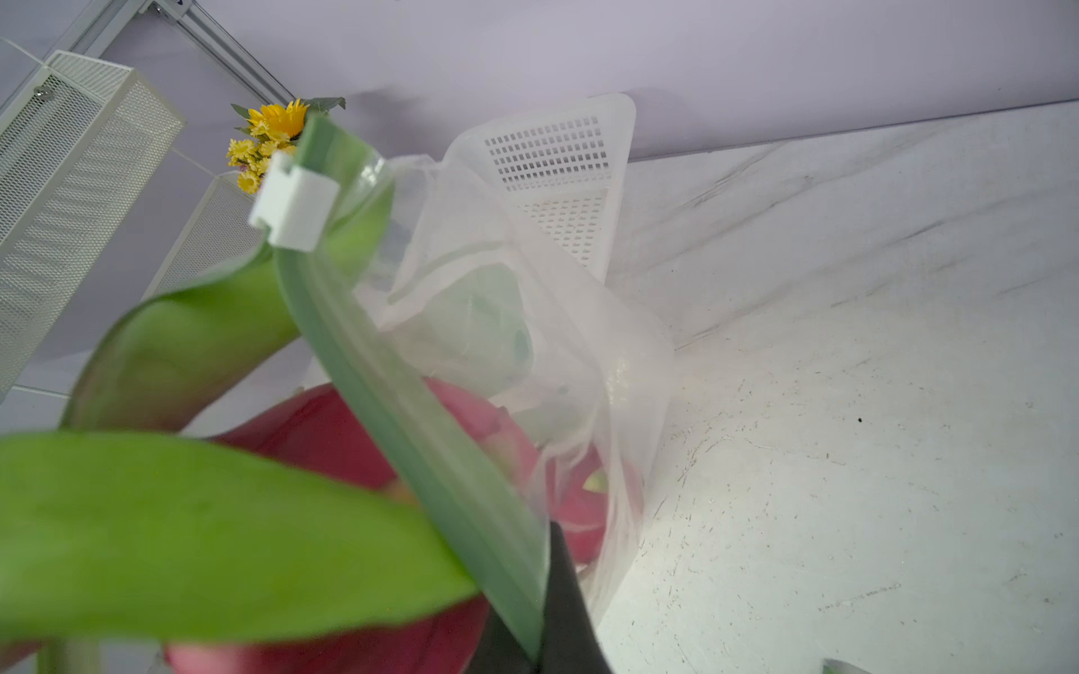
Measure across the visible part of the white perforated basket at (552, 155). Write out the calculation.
Real span ≈ 19.2 cm
Edges: (526, 213), (621, 93)
Span in pixels = √((621 - 526)² + (213 - 93)²) = 153 px
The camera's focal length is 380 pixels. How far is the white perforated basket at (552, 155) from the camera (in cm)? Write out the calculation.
Depth = focal length · real span / span in pixels = 380 · 19.2 / 153 = 47.7 cm
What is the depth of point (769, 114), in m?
0.420
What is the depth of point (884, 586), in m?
0.264
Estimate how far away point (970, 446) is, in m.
0.270
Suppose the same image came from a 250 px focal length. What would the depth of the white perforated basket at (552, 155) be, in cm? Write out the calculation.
Depth = focal length · real span / span in pixels = 250 · 19.2 / 153 = 31.4 cm
